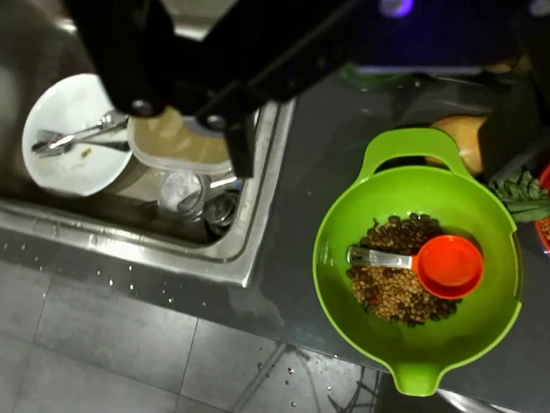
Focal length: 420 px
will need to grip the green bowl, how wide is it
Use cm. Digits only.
20.6

